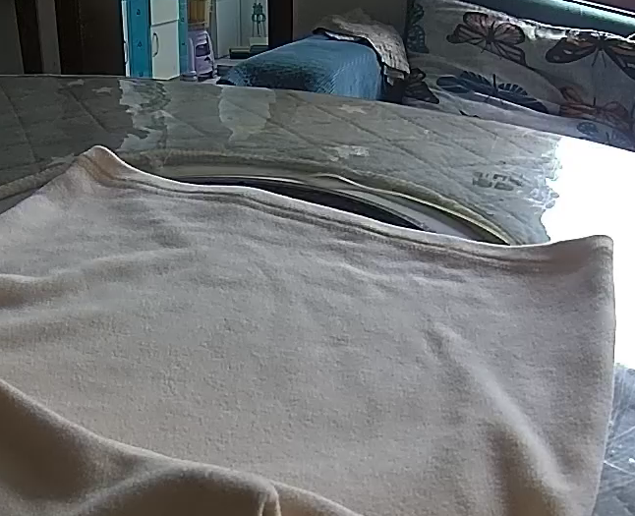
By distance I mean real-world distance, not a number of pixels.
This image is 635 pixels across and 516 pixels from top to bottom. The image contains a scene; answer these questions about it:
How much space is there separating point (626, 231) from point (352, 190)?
15.9 cm

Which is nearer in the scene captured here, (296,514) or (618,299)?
(296,514)

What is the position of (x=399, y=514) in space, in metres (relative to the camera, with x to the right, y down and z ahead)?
(0.023, 0.067, 0.185)

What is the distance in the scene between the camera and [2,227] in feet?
1.097

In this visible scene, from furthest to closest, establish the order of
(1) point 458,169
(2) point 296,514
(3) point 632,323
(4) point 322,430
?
(1) point 458,169, (3) point 632,323, (4) point 322,430, (2) point 296,514

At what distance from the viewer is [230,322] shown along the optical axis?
0.909 ft

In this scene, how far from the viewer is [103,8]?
246.0 centimetres

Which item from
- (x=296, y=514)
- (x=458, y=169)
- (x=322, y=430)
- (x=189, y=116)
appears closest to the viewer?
(x=296, y=514)

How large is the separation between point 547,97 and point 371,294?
1518 mm

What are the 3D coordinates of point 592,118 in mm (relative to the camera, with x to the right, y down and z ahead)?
(656, -351, 1633)

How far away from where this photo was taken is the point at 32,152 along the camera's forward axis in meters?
0.463

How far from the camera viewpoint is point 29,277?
29.5cm

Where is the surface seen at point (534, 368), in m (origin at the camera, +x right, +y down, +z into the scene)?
(0.080, 0.037, 0.259)

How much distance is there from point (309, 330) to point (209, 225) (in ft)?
0.329

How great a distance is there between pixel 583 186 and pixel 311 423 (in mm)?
310

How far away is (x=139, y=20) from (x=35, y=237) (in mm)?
2931

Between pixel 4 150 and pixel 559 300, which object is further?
pixel 4 150

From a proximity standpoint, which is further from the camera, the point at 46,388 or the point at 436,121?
the point at 436,121

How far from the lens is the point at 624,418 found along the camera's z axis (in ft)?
0.778

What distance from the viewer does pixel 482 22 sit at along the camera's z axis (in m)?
1.724

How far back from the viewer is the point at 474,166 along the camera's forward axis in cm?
47.0

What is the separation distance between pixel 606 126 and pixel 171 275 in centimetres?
155.2

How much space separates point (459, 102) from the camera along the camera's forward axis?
1.634m
